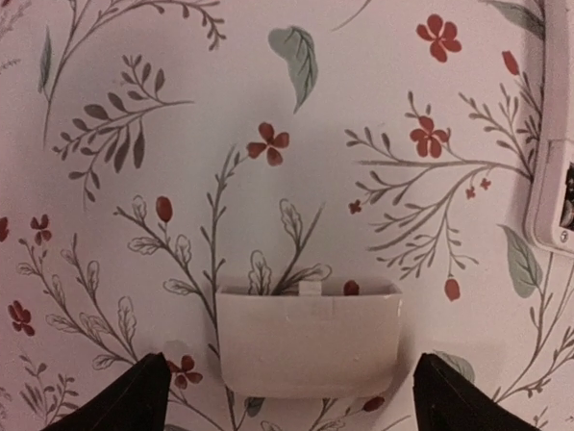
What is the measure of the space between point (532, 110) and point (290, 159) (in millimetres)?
89

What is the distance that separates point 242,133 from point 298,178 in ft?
0.071

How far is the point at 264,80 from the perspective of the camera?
0.094 meters

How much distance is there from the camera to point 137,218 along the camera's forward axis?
0.327 feet

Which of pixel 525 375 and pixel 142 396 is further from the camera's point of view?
pixel 525 375

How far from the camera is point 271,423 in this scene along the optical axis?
0.343 feet

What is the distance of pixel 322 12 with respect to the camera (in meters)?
0.091

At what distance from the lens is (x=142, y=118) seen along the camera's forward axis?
0.097 m

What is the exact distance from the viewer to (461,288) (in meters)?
0.097

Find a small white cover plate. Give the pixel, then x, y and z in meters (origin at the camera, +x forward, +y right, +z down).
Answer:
[308, 342], at (0.091, 0.006, 0.037)

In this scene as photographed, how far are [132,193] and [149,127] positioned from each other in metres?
0.022

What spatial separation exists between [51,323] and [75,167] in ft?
0.213

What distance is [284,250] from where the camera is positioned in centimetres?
9.9

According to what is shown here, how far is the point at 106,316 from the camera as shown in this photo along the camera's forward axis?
104mm

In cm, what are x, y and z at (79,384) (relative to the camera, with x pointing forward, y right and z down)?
(10.8, -8.8, 7.2)

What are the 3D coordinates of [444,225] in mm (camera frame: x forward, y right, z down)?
(96, 50, 3)

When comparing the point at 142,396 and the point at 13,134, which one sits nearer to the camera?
the point at 142,396
